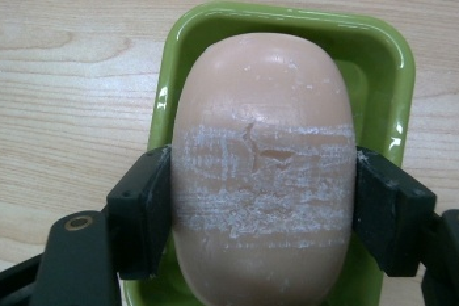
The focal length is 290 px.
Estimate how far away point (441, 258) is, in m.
0.063
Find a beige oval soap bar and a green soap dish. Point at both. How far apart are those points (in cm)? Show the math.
Beige oval soap bar: at (264, 155), depth ≈ 6.6 cm
Green soap dish: at (365, 45), depth ≈ 10.1 cm
Difference in the image plane ≈ 5.5 cm
Depth difference = 10.1 - 6.6 = 3.5 cm
Total distance = √(difference in the image plane² + depth difference²) = √(5.5² + 3.5²) = 6.5 cm
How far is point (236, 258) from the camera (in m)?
0.069
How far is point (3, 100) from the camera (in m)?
0.158
